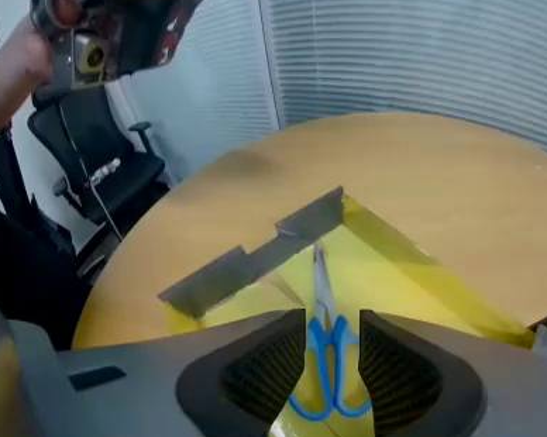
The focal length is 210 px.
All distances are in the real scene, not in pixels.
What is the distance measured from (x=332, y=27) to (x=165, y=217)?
24.62 inches

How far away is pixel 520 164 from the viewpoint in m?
0.24

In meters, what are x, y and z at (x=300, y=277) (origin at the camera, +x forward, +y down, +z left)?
(0.230, 0.065, -0.029)

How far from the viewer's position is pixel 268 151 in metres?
0.42

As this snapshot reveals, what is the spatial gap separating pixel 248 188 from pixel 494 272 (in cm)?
36.5

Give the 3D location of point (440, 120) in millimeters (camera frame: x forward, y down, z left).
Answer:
(397, -253, -411)

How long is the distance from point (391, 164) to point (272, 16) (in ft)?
2.00

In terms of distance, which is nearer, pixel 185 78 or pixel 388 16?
pixel 388 16

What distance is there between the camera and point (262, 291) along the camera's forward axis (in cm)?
23.0

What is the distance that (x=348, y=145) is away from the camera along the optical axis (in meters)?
0.38

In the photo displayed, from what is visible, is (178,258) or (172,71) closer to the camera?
(178,258)

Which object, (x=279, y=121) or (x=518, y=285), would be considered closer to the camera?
(x=518, y=285)

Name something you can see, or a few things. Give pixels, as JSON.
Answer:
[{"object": "open yellow box", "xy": [440, 284]}]

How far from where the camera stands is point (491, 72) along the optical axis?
0.900 ft

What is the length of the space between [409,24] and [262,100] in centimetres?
56.2

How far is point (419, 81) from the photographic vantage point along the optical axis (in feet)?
1.35

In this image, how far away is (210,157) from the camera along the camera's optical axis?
1.21 m

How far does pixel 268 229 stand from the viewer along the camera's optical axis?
0.28 metres
